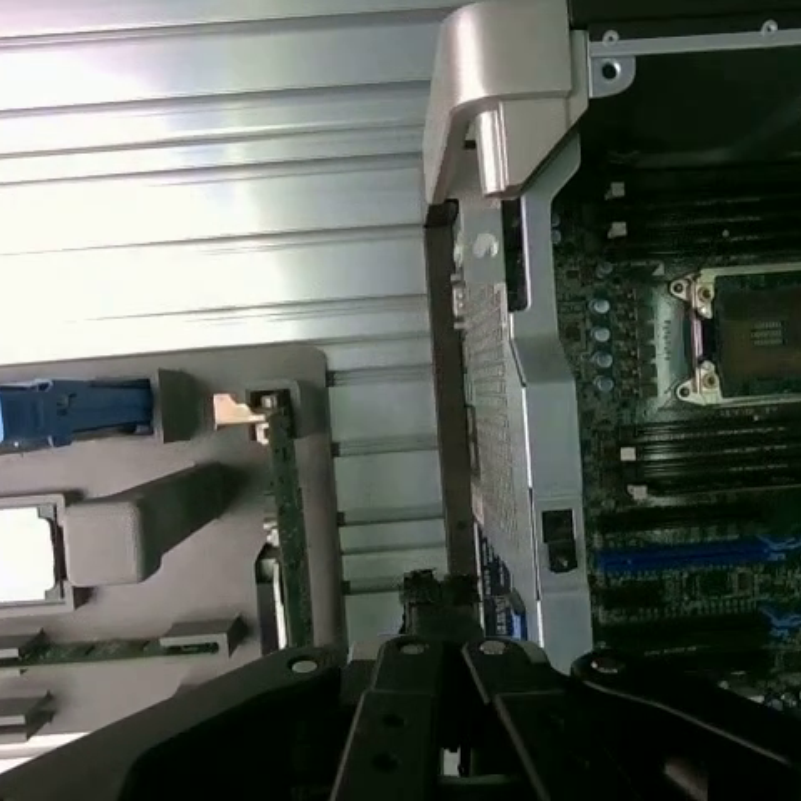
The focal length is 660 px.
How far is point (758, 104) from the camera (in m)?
0.268
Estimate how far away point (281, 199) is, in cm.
36.6
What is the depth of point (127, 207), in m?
0.367
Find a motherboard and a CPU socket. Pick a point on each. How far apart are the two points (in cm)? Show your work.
Motherboard: pixel (746, 309), depth ≈ 35.2 cm
CPU socket: pixel (765, 346), depth ≈ 35.2 cm
Difference across the image ≈ 2.2 cm
Depth difference = 35.2 - 35.2 = 0.0 cm
Distance = √(difference across the image² + depth difference²) = √(2.2² + 0.0²) = 2.2 cm
